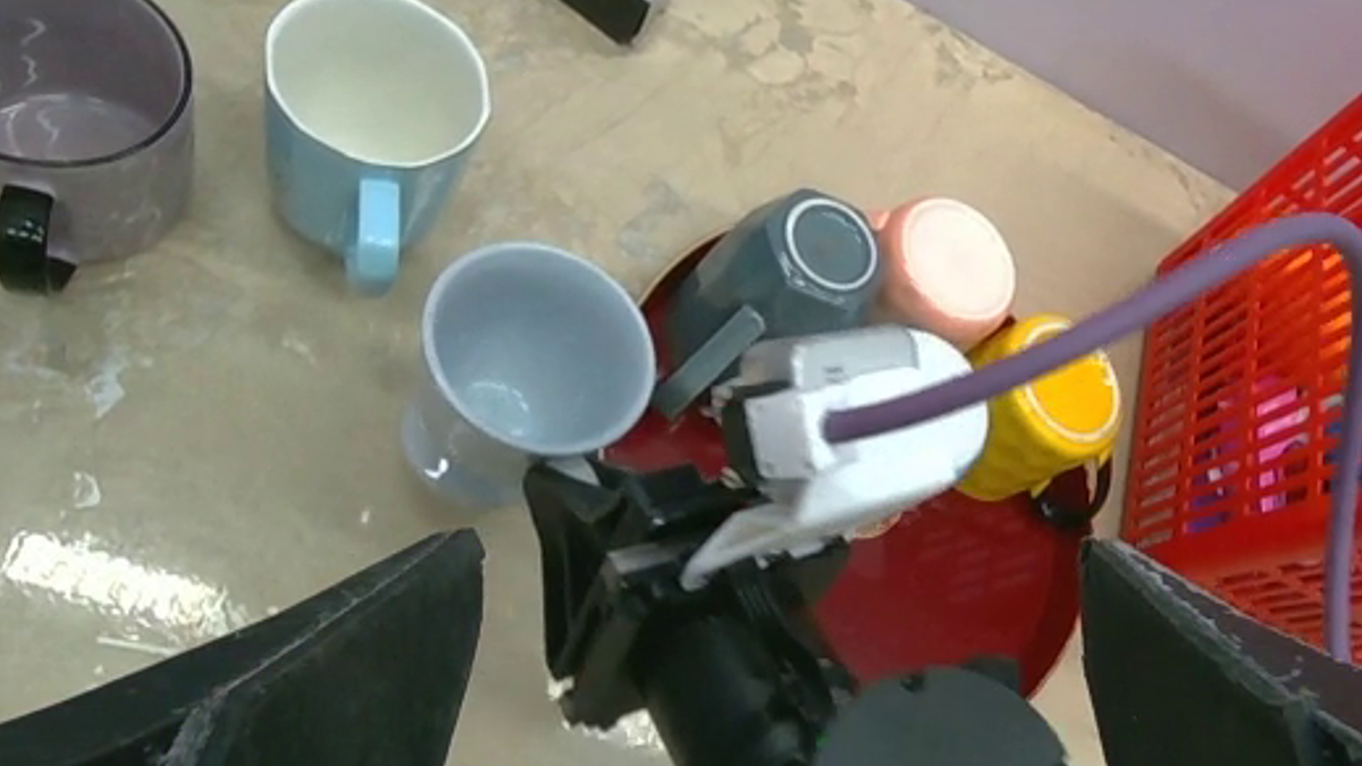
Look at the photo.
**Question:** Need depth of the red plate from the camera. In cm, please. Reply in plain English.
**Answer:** That's 57.9 centimetres.

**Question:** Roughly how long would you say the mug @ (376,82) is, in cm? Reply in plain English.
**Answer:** close to 11.0 centimetres

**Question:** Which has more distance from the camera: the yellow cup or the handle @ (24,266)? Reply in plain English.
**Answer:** The yellow cup sits farther back.

